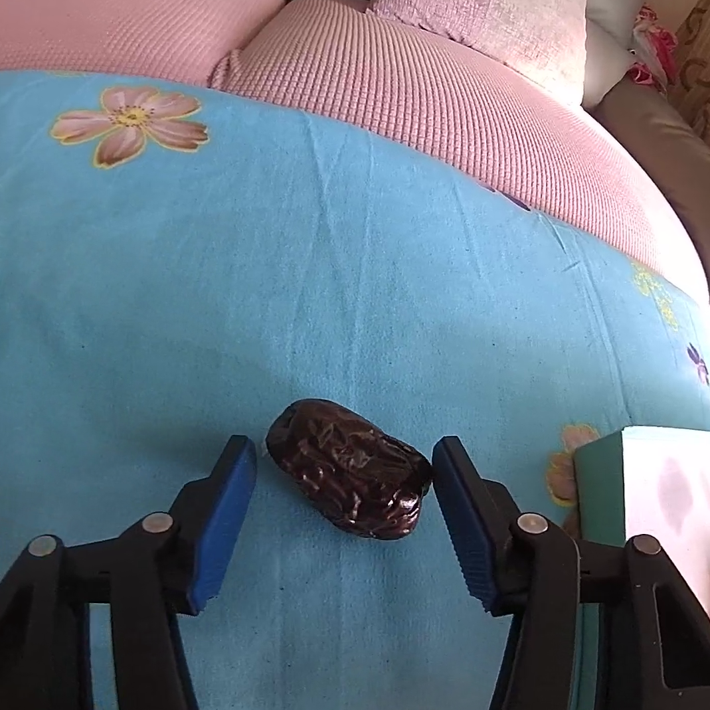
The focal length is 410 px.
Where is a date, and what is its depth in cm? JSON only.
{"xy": [350, 487], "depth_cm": 10.2}
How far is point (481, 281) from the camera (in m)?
0.204
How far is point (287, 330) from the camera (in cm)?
15.0
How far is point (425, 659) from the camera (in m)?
0.104
